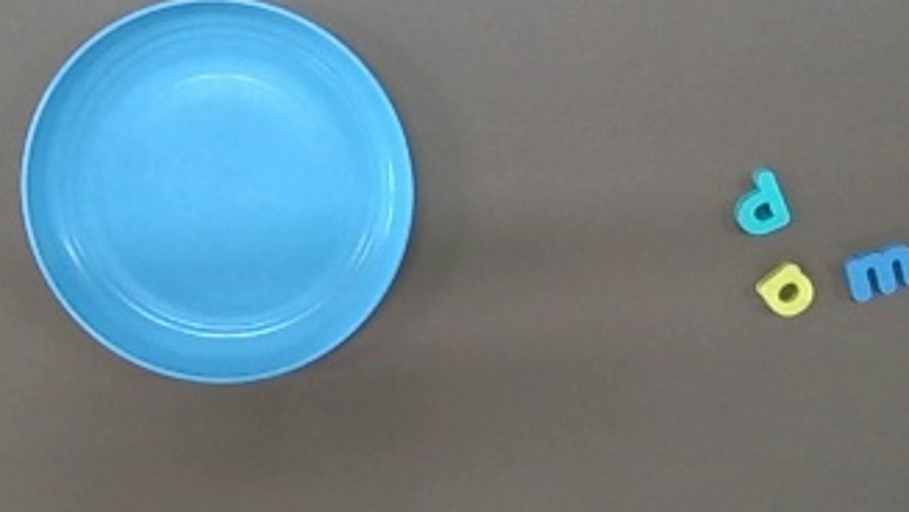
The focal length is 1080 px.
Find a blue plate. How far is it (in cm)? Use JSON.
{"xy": [218, 165], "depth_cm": 56.0}
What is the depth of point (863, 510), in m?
0.588
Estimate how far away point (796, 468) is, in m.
0.585
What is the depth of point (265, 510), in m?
0.592
